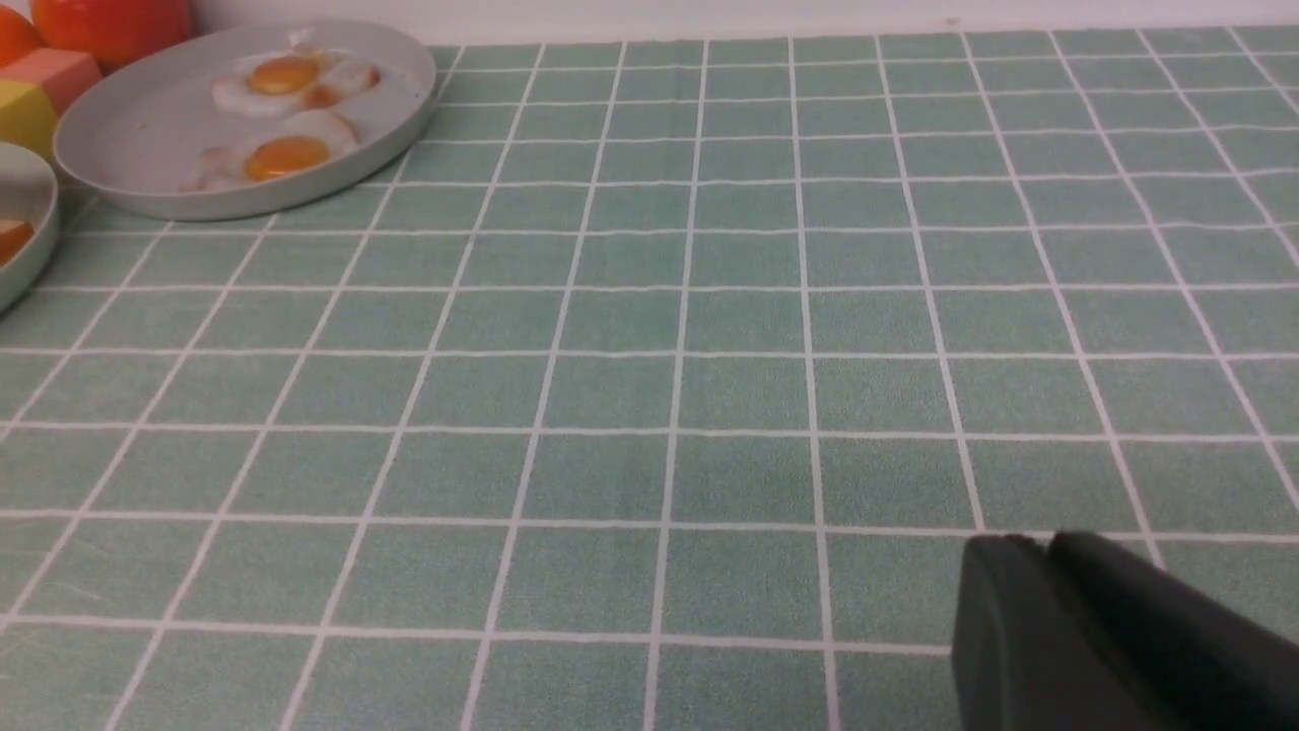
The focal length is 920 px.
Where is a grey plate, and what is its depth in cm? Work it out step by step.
Pixel: (137, 128)
Endpoints: (63, 167), (436, 74)
Size in the image = sqrt((436 - 63)**2 + (167 - 74)**2) = 384 px
Physical size ~ 18.4 cm
Depth = focal length * physical size / size in the image = 920 * 18.4 / 384 = 44.1 cm
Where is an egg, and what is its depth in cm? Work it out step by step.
Pixel: (309, 140)
Endpoints: (180, 187), (349, 123)
Size in the image = sqrt((349 - 180)**2 + (187 - 123)**2) = 181 px
Physical size ~ 8.5 cm
Depth = focal length * physical size / size in the image = 920 * 8.5 / 181 = 43.2 cm
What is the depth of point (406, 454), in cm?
31.6
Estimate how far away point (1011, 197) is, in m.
0.409
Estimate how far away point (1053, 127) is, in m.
0.450
